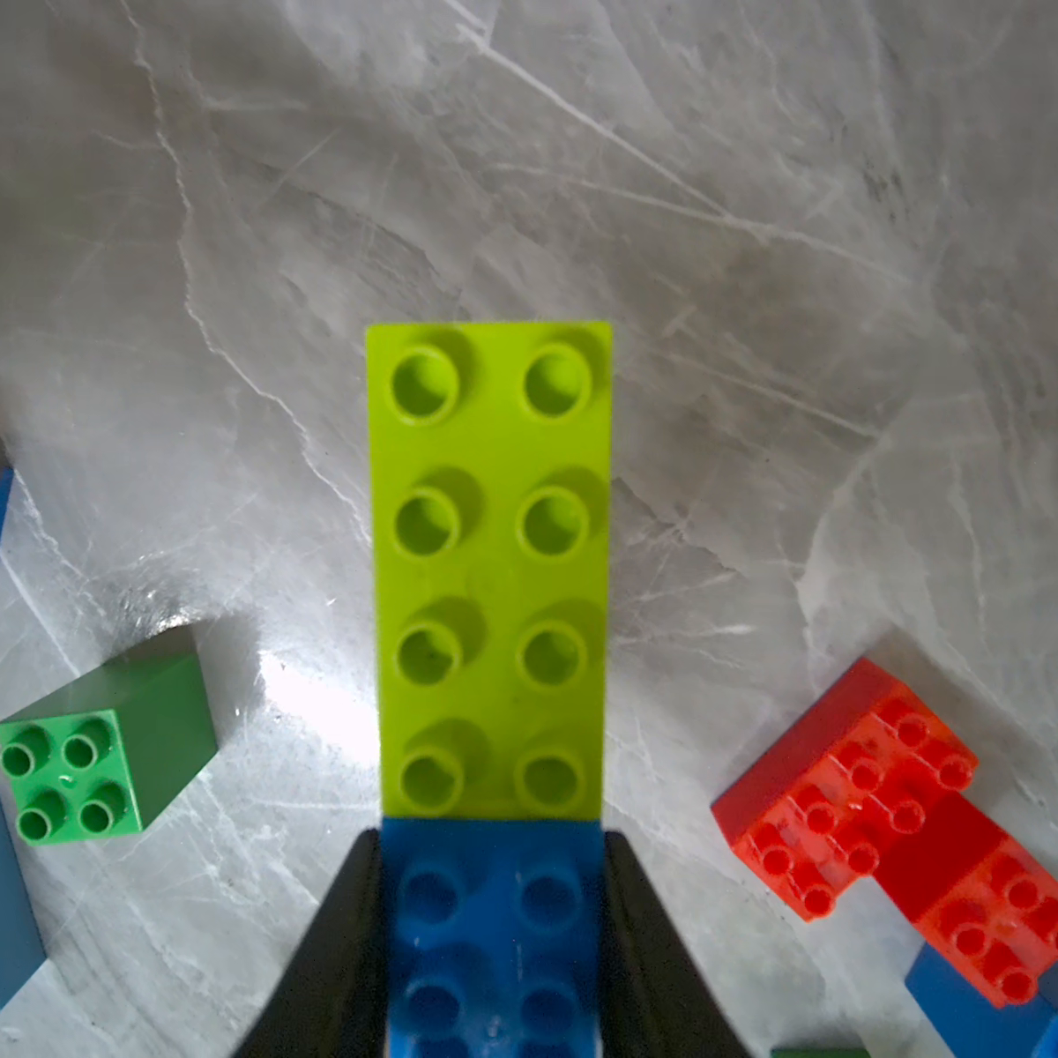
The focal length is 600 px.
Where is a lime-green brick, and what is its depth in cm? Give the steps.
Pixel: (487, 398)
Opposite edges: (489, 324), (489, 819)
Span in the image = 819 - 324 = 495 px
Physical span: about 6.2 cm
Distance = focal length * physical span / span in the image = 600 * 6.2 / 495 = 7.5 cm
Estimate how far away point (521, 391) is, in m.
0.07
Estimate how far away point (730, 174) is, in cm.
16.0
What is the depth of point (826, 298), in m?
0.16
